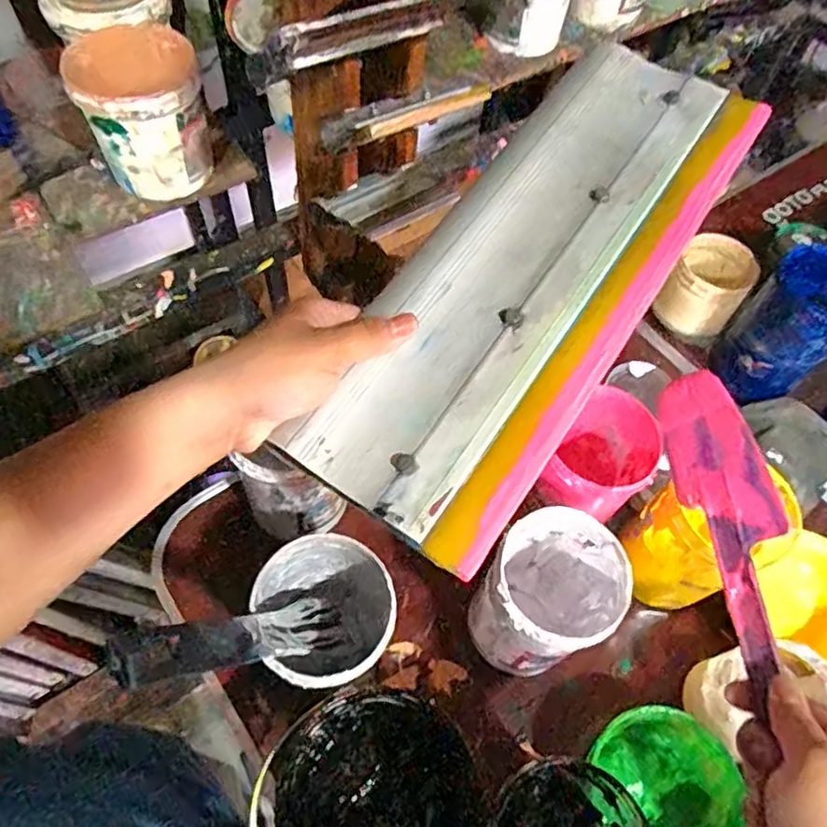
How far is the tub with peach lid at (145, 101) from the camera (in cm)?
66.5
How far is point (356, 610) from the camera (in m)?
0.43
